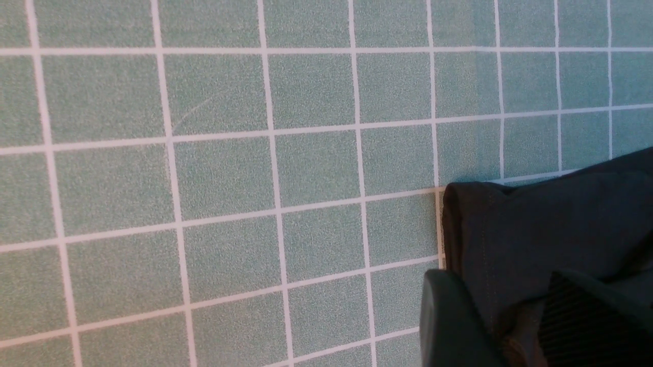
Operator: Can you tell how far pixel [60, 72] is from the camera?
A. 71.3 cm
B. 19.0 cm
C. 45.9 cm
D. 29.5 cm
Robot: B
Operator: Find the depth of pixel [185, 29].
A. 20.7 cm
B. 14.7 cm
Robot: A
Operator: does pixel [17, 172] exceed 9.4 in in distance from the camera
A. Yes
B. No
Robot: B
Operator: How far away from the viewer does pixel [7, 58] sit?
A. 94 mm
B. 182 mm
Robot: B
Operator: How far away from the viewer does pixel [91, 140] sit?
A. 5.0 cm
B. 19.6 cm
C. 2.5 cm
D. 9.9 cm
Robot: B
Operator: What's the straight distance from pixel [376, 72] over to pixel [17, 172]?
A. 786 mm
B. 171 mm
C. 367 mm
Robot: B
